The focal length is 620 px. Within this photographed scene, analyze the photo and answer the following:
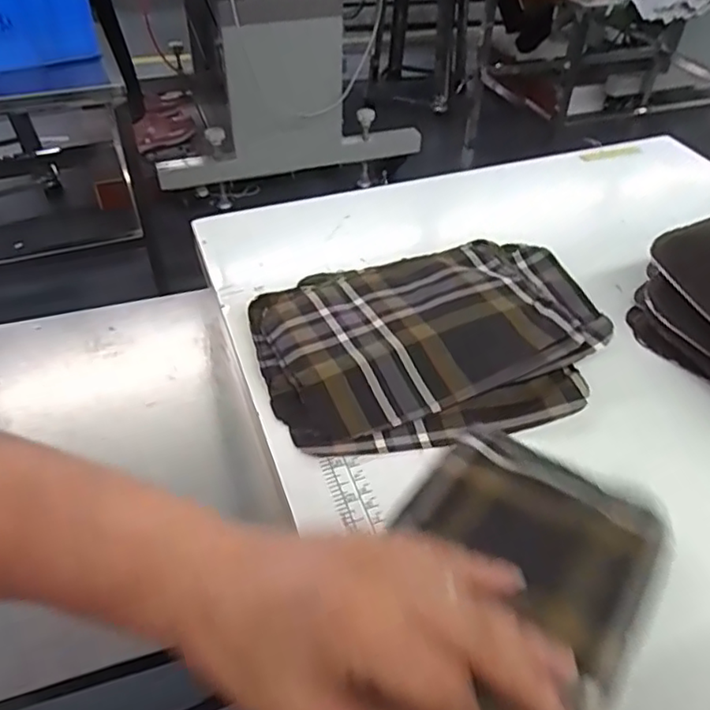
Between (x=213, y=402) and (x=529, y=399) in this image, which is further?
(x=213, y=402)

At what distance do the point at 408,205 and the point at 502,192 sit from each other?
108mm

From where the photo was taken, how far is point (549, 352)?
418 mm

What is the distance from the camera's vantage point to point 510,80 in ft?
8.649

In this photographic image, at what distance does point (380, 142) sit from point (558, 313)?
5.836 feet

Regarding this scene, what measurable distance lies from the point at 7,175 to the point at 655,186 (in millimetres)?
1984

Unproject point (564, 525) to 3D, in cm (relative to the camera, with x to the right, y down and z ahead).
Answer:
(11.1, 9.0, 32.9)

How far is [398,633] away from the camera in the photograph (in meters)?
0.219

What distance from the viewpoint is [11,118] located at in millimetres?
2113

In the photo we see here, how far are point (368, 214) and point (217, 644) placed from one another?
0.467m

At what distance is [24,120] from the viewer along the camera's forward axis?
215.1 cm

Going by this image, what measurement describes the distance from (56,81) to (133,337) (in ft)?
2.485

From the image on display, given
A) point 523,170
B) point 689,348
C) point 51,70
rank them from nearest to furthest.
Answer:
point 689,348 < point 523,170 < point 51,70

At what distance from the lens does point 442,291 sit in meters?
0.459

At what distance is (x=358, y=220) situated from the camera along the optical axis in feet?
2.041

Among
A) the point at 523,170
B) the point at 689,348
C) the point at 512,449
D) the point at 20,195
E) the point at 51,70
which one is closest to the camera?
the point at 512,449

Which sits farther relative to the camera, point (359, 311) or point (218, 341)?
point (218, 341)

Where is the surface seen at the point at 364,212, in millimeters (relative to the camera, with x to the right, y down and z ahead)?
(10, -141, 619)

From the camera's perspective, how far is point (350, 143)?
2039 millimetres

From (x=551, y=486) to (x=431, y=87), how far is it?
264.7cm

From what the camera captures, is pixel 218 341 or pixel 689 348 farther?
pixel 218 341

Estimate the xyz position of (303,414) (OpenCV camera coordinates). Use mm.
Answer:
(-33, 38, 393)

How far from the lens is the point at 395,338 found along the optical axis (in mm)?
422
